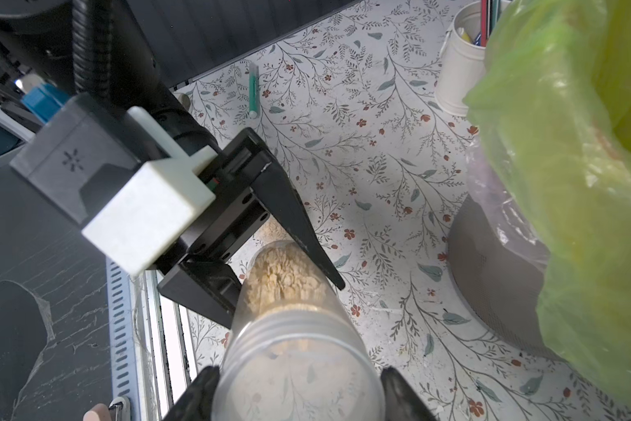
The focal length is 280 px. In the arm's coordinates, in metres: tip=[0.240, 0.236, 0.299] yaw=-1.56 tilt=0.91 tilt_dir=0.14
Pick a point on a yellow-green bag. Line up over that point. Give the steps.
Yellow-green bag: at (588, 103)
Where the gripper would land: (304, 384)
Error right in the image ~ 0.123 m
Error up in the image ~ 0.102 m
Image right, in the arm's axes = (cos(yaw), sin(yaw)) = (cos(-1.56), sin(-1.56)) = (0.011, -1.000)
Image up, in the arm's axes = (-sin(yaw), cos(yaw)) = (1.000, 0.011)
Move = error right * image right + error up * image up = 0.123 * (0.011, -1.000) + 0.102 * (1.000, 0.011) = (0.103, -0.122) m
Target = tip + move = (0.240, 0.236) + (0.103, -0.122) = (0.343, 0.114) m
Distance to move = sqrt(0.103**2 + (-0.122)**2) = 0.160 m
Already lined up (within 0.02 m)? 0.160 >= 0.02, so no
